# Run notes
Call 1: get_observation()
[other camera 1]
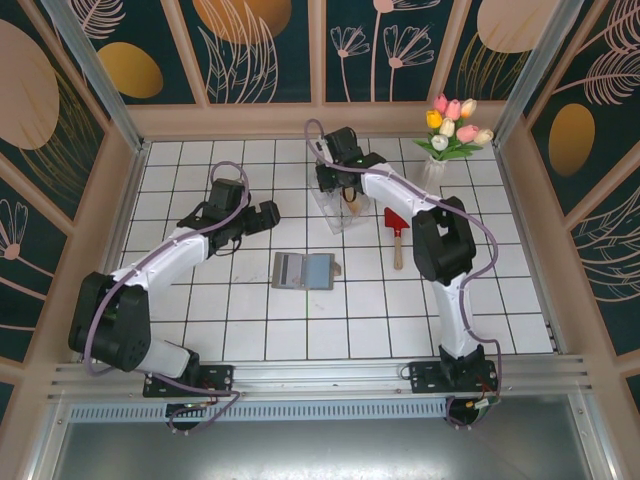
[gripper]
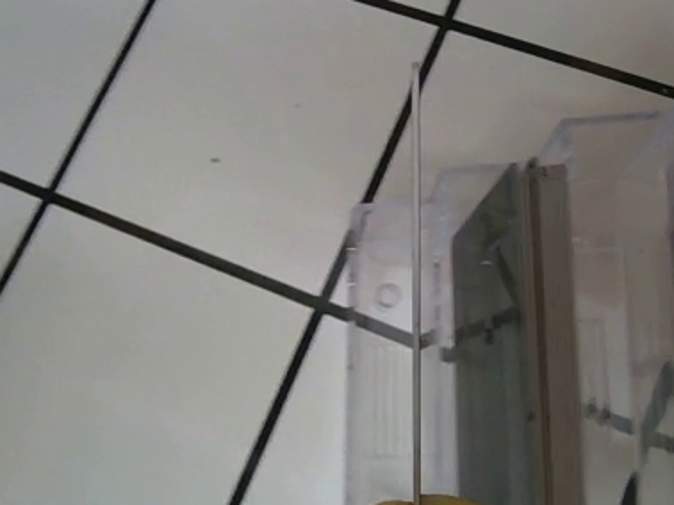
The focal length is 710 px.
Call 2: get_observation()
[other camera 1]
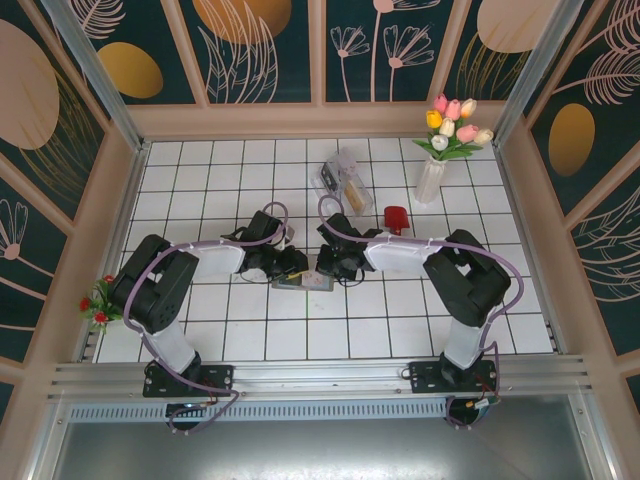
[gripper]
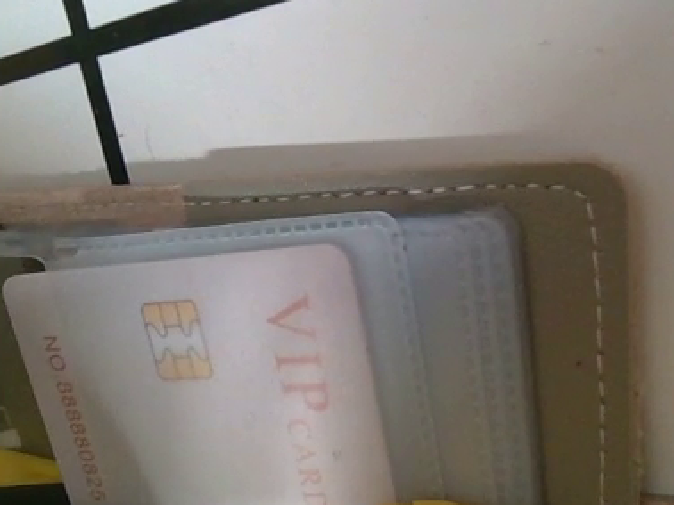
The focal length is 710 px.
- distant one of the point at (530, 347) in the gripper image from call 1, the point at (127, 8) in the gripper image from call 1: the point at (127, 8) in the gripper image from call 1
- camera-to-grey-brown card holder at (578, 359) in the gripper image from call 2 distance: 3.1 inches
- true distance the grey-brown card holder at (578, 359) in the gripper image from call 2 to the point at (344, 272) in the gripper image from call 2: 1.2 inches
